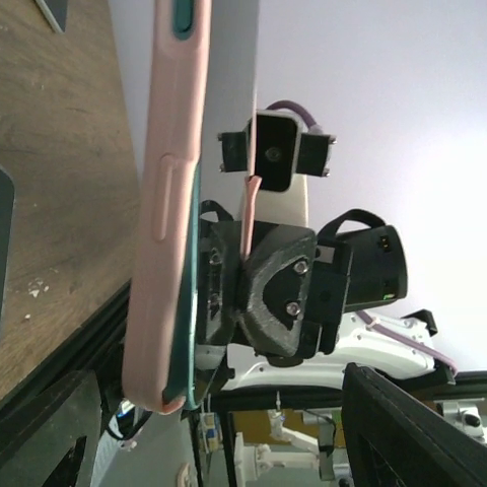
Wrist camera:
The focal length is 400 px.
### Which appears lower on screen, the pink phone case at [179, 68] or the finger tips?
The finger tips.

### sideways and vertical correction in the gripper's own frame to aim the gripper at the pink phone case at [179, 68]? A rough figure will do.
0.01 meters to the left / 0.07 meters up.

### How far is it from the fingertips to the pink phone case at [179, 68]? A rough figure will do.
About 0.07 meters.

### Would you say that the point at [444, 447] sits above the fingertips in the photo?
No.

